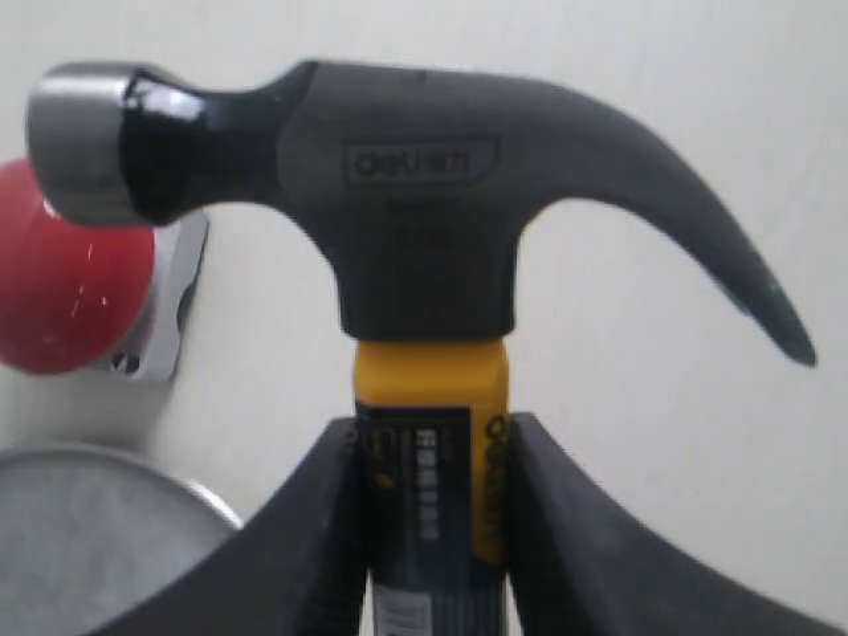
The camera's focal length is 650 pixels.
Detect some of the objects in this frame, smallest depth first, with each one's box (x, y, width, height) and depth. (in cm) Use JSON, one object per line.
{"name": "red round object", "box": [0, 160, 155, 214], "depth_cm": 24.6}
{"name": "gray plastic part", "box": [93, 211, 116, 172], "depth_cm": 27.4}
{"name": "gray metal plate", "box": [0, 445, 237, 191], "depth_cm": 29.0}

